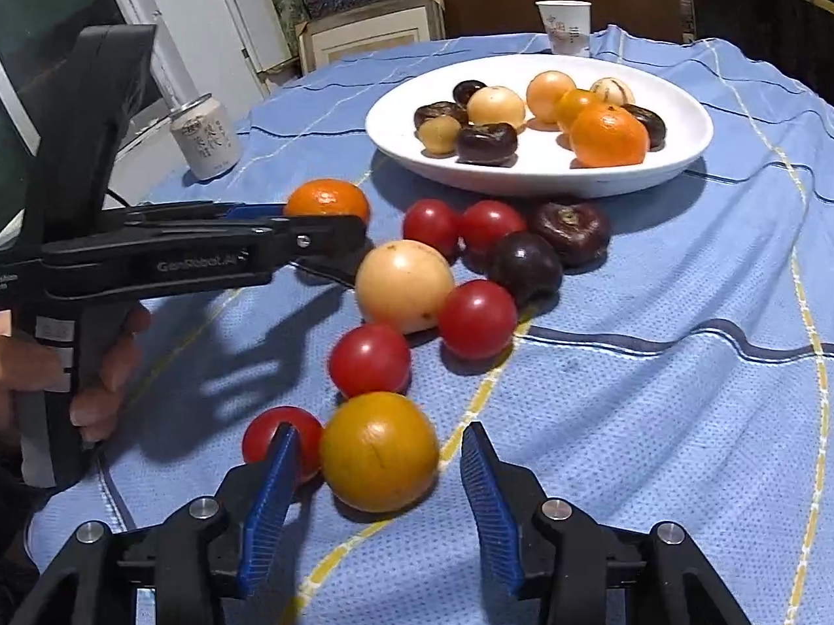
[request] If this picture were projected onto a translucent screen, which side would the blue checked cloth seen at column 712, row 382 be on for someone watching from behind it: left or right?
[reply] Left.
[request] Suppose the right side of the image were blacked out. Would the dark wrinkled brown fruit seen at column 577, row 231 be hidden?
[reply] Yes.
